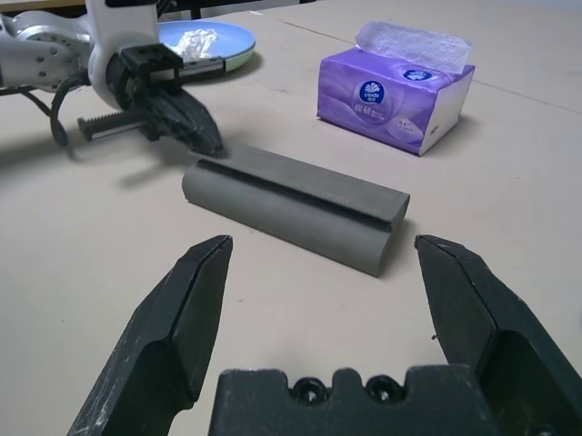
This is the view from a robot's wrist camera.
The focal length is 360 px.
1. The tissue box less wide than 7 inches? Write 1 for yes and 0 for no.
1
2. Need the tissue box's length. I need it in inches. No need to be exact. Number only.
5
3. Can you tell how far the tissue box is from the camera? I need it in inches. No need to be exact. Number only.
12
